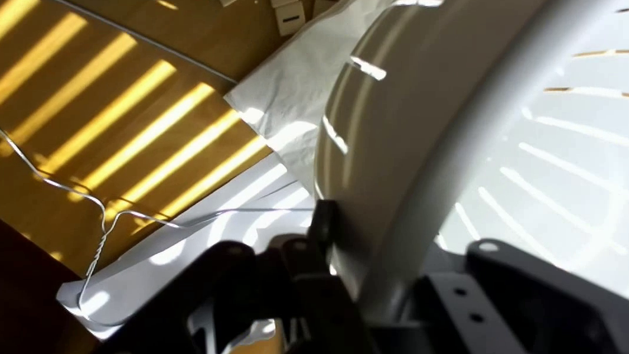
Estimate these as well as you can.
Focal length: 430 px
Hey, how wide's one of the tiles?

19 mm

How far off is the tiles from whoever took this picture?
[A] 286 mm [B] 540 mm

A

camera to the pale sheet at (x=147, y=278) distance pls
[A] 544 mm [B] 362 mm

B

